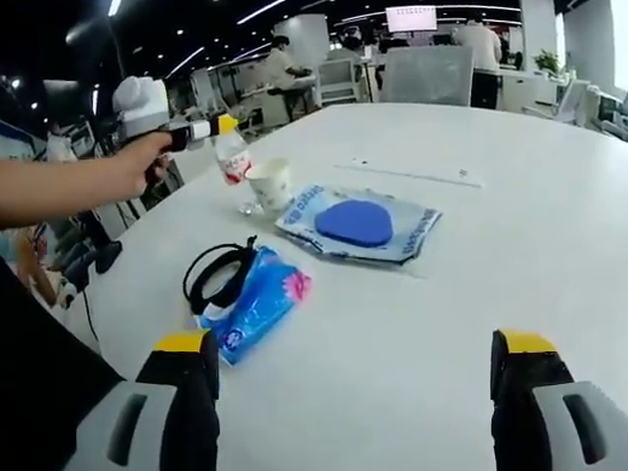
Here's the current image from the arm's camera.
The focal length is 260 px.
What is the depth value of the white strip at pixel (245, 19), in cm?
385.8 centimetres.
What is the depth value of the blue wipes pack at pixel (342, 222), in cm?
34.8 centimetres.
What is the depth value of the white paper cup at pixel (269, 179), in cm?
35.8 centimetres.
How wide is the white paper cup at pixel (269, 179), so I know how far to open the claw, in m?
0.058 metres.
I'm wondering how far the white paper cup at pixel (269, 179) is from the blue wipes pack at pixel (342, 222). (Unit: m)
0.124 metres.
